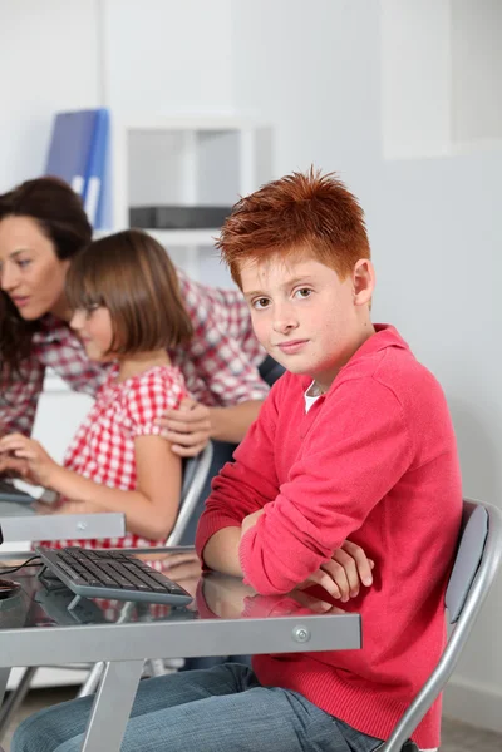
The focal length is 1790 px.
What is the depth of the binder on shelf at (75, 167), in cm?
495.3
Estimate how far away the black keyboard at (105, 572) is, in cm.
243.6
